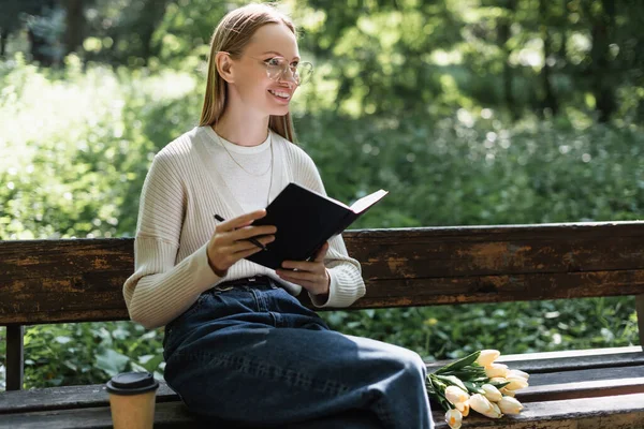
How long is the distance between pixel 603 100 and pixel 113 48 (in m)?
10.1

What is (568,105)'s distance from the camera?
10.4 metres

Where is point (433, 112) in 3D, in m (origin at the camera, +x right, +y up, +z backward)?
(1.38, 1.28, -9.32)

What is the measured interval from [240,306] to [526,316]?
261 cm

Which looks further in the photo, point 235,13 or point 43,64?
point 43,64

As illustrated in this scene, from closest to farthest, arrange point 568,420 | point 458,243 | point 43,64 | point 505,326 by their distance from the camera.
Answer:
point 568,420, point 458,243, point 505,326, point 43,64

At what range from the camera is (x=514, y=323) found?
4.13 meters

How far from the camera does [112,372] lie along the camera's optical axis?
308 centimetres

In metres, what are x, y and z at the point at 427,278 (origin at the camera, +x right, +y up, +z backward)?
(0.39, -0.24, -2.78)

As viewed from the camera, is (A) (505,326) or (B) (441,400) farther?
(A) (505,326)

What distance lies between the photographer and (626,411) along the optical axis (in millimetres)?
2254

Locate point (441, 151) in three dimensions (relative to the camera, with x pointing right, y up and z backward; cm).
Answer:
(113, 59, -704)

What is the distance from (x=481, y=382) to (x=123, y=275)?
3.95 feet

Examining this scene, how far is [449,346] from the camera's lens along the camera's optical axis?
150 inches

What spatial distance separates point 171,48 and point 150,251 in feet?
23.0

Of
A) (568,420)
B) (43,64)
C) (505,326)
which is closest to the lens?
(568,420)

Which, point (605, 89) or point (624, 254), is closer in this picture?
point (624, 254)

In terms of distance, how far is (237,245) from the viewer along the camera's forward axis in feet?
5.99

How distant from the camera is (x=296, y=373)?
1786mm

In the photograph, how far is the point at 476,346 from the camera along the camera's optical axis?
151 inches

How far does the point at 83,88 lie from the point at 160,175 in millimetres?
6987

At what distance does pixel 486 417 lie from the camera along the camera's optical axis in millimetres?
2141

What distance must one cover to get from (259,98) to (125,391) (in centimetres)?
91
